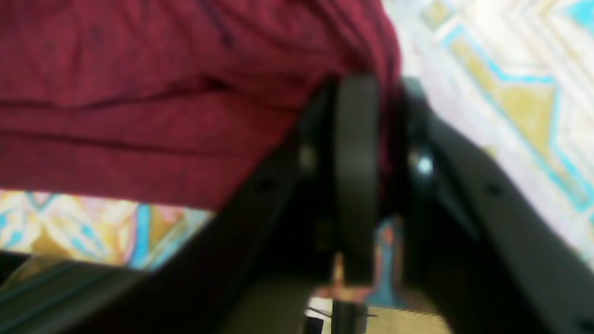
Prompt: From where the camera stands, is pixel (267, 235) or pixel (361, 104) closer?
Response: pixel (267, 235)

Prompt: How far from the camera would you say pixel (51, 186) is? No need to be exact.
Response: 7 inches

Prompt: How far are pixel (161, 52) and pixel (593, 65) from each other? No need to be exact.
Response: 5 inches

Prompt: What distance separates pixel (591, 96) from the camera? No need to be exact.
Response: 5 inches

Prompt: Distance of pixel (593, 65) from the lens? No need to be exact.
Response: 5 inches

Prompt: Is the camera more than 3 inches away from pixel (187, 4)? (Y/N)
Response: Y

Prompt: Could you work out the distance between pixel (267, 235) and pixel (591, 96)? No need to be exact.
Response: 4 inches

